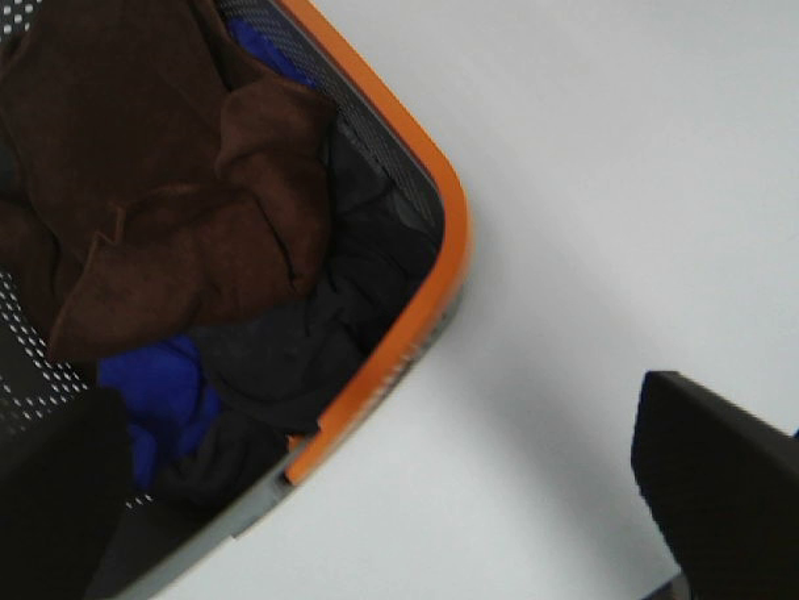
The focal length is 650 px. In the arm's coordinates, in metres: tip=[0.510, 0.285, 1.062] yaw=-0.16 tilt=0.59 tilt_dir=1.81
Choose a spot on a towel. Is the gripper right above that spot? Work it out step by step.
Towel: pixel (157, 166)
Going straight down, the gripper lands at: (487, 387)
Gap right in the image ≈ -0.216 m
Gap up in the image ≈ 0.145 m
Image right, in the arm's axes = (cos(yaw), sin(yaw)) = (cos(-0.16), sin(-0.16)) = (0.987, -0.159)
Image up, in the arm's axes = (-sin(yaw), cos(yaw)) = (0.159, 0.987)
Move = gap right × image right + gap up × image up = -0.216 × (0.987, -0.159) + 0.145 × (0.159, 0.987) = (-0.190, 0.177) m
New position = tip + move = (0.510, 0.285) + (-0.190, 0.177) = (0.320, 0.462) m
Distance to move = √((-0.190)² + 0.177²) = 0.260 m
Lined up (within 0.02 m)? 0.260 ≥ 0.02, so no
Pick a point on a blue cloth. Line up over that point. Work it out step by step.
Blue cloth: pixel (162, 390)
Going straight down, the gripper lands at: (487, 387)
Gap right in the image ≈ -0.201 m
Gap up in the image ≈ -0.003 m
Image right, in the arm's axes = (cos(yaw), sin(yaw)) = (cos(-0.16), sin(-0.16)) = (0.987, -0.159)
Image up, in the arm's axes = (-sin(yaw), cos(yaw)) = (0.159, 0.987)
Move = gap right × image right + gap up × image up = -0.201 × (0.987, -0.159) + (-0.003) × (0.159, 0.987) = (-0.199, 0.029) m
New position = tip + move = (0.510, 0.285) + (-0.199, 0.029) = (0.311, 0.314) m
Distance to move = √((-0.199)² + 0.029²) = 0.201 m
Already lined up (within 0.02 m)? 0.201 ≥ 0.02, so no
